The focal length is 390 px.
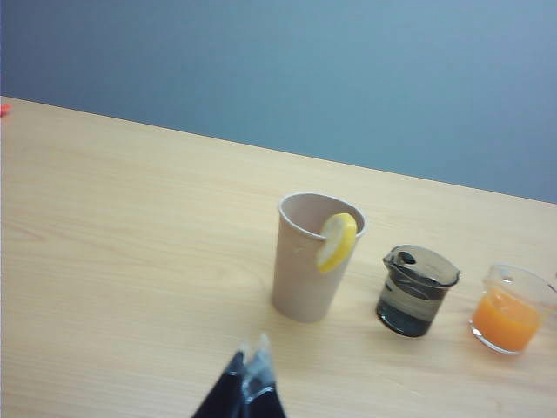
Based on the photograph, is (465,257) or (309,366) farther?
(465,257)

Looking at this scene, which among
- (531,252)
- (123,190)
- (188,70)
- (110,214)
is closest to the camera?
(110,214)

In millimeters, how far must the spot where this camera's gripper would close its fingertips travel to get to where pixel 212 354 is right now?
214

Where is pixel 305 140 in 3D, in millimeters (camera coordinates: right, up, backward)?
(36, 125, -709)

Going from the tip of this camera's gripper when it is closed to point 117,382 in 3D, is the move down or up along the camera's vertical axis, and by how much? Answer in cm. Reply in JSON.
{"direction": "down", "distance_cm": 7.4}

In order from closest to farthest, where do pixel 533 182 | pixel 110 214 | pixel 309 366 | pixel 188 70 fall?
pixel 309 366 → pixel 110 214 → pixel 188 70 → pixel 533 182

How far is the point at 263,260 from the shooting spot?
0.406m

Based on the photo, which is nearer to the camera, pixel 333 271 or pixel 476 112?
pixel 333 271

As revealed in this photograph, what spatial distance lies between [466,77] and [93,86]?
0.629m

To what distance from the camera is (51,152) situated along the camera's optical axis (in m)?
0.532

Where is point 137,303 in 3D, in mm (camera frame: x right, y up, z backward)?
(-120, -76, -322)

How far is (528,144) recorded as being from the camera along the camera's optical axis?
69.2 centimetres

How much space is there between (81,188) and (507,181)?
0.694 metres

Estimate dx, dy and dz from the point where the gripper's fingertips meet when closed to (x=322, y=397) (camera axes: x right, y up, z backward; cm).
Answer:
(3.5, -9.3, -18.3)

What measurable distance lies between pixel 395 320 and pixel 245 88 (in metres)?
0.475

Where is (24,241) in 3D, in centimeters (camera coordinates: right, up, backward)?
(-23.9, -2.9, -36.3)

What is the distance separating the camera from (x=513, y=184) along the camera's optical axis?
725mm

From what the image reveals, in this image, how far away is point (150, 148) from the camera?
60.8cm

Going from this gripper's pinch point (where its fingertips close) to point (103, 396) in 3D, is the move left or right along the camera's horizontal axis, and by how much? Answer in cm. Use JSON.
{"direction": "left", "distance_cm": 10.5}

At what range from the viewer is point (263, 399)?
0.079 m

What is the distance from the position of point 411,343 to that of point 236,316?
0.152m

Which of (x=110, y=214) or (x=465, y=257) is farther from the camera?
(x=465, y=257)

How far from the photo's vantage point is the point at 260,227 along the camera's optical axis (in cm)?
46.4

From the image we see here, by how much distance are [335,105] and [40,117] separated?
482 mm

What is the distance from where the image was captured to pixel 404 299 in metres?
0.340

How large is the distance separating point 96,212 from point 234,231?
0.149 meters

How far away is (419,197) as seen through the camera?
2.105ft
